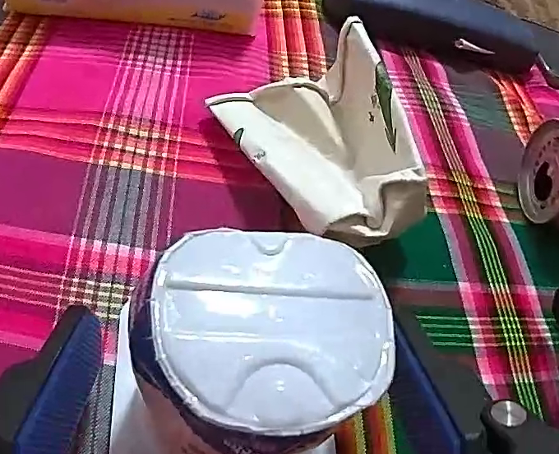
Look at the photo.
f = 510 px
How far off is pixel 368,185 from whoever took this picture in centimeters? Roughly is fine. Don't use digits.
sixteen centimetres

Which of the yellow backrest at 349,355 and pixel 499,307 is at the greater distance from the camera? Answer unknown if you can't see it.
unknown

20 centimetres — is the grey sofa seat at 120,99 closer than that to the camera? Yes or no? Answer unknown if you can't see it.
unknown

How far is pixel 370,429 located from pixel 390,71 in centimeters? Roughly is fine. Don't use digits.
nineteen centimetres

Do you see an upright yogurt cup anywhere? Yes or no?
yes

